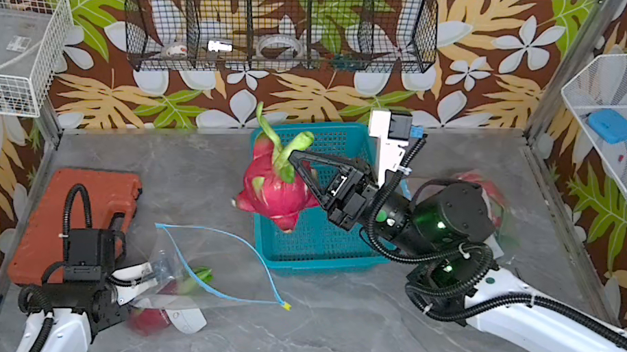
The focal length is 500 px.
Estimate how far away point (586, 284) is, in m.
1.00
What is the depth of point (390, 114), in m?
0.57
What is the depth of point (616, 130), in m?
0.87
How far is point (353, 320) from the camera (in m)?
0.93
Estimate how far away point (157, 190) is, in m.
1.12
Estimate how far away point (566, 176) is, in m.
1.14
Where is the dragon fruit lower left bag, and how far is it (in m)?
(151, 320), 0.825 m
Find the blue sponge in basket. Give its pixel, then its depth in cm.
(608, 122), 87.5 cm
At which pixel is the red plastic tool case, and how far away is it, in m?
(109, 196), 1.035 m
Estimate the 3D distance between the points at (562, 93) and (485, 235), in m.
0.53
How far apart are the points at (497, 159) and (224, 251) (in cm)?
67.4
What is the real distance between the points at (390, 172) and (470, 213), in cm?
10.5
